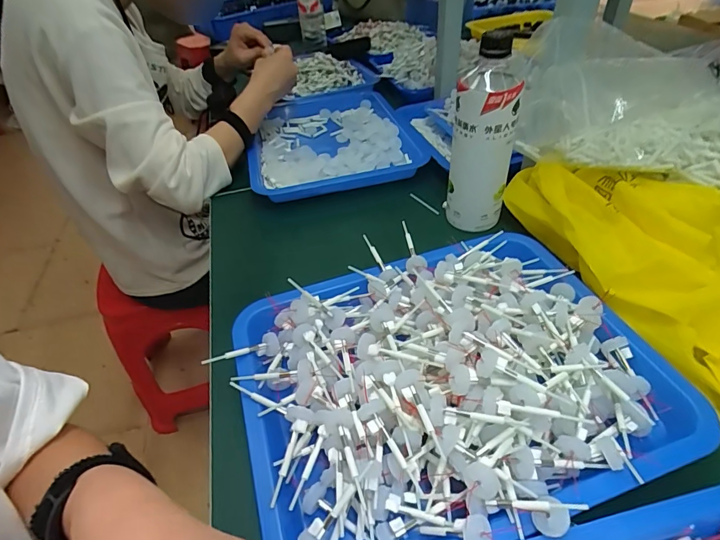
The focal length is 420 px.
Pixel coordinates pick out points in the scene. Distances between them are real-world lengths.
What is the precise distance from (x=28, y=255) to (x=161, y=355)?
3.102 feet

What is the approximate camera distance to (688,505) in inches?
10.23

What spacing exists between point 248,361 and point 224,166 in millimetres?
363

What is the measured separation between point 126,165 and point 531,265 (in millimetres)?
551

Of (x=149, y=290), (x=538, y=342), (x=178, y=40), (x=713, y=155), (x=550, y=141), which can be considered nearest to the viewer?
(x=538, y=342)

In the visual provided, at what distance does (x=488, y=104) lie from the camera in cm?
41.7

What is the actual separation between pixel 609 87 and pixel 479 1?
1118 mm

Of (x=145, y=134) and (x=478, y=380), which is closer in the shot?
(x=478, y=380)

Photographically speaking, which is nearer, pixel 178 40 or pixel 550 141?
pixel 550 141

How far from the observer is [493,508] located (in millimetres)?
262

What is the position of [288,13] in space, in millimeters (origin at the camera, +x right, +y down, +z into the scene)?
(-221, -789, 1283)

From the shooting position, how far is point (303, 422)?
305mm

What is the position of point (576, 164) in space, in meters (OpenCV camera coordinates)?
(0.230, -0.113, 0.443)

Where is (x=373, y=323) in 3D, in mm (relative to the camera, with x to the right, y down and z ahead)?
(11, 46, 361)

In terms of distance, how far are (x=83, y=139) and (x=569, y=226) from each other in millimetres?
635

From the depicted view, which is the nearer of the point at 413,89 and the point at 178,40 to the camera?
the point at 413,89

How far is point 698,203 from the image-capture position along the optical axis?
1.271 ft

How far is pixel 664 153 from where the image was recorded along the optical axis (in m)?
0.41

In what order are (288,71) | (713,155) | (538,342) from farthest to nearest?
(288,71) > (713,155) > (538,342)

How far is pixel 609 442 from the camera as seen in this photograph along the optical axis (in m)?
0.29

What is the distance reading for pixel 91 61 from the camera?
50.9cm

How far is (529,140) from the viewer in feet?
1.71

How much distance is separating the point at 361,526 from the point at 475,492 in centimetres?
8.1
